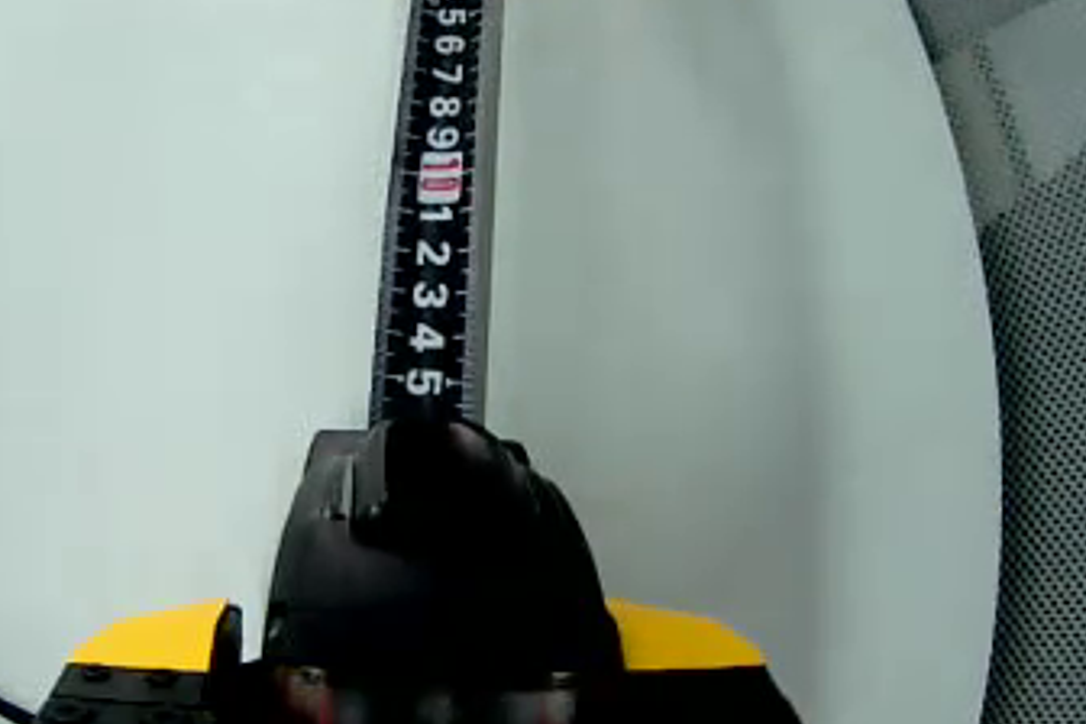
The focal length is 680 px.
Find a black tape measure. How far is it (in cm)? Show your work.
Location: (434, 240)
Endpoints: (395, 155), (488, 163)
Span in pixels = √((488 − 395)² + (163 − 155)²) = 93 px
Physical span ≈ 2.3 cm
Distance = focal length × physical span ÷ span in pixels = 680 × 2.3 ÷ 93 = 16.8 cm
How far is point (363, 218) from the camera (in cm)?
16.6
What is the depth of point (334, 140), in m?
0.172
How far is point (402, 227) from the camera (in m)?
0.158
